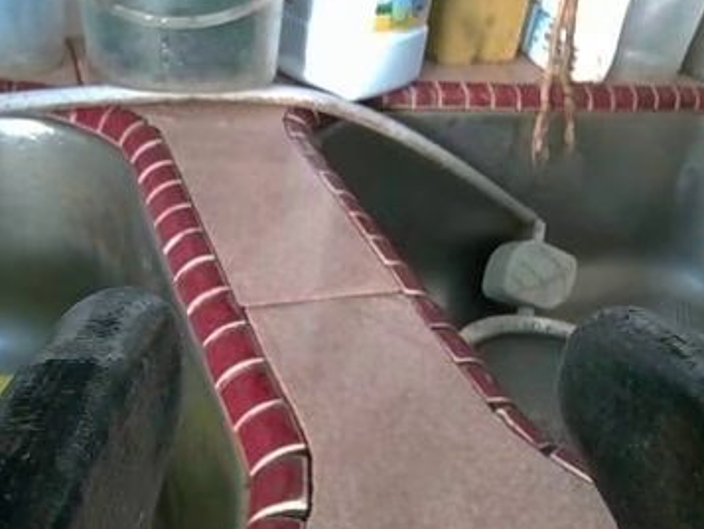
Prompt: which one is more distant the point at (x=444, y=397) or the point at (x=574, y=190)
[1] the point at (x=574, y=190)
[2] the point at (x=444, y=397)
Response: [1] the point at (x=574, y=190)

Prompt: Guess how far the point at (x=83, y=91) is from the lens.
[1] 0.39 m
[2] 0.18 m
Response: [1] 0.39 m

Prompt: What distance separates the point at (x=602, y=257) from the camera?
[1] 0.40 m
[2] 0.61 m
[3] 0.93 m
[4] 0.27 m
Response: [2] 0.61 m

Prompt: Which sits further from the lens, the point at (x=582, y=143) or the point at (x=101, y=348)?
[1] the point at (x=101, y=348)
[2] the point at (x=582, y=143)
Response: [2] the point at (x=582, y=143)

